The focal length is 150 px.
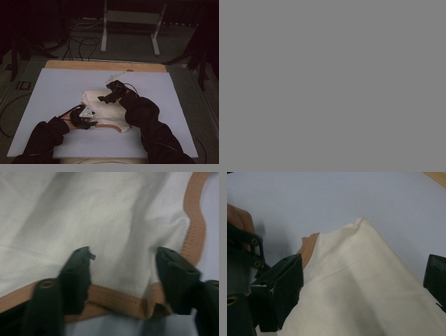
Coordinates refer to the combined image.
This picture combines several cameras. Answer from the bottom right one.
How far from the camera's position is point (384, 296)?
0.168 meters

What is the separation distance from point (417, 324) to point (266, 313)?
0.150 meters

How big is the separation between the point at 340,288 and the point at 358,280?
24 mm

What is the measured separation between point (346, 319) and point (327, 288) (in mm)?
42

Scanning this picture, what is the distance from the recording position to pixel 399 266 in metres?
0.185

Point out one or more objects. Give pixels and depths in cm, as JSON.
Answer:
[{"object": "cloth", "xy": [357, 285], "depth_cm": 17.9}]

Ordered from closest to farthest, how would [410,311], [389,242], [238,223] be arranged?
1. [410,311]
2. [238,223]
3. [389,242]

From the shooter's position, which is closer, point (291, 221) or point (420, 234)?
point (420, 234)

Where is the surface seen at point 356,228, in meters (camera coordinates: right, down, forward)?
(0.031, -0.038, 0.225)

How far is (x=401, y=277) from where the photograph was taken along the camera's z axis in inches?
6.97

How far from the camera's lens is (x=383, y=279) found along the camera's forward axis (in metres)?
0.179

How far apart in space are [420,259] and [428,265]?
11.4 cm

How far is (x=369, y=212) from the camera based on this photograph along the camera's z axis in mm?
241

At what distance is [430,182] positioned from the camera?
26.7 centimetres

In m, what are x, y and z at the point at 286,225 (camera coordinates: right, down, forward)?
(-0.080, -0.046, 0.246)

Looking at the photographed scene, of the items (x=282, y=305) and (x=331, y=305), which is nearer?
(x=282, y=305)

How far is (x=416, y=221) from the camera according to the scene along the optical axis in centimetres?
22.0

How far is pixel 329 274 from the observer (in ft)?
0.627
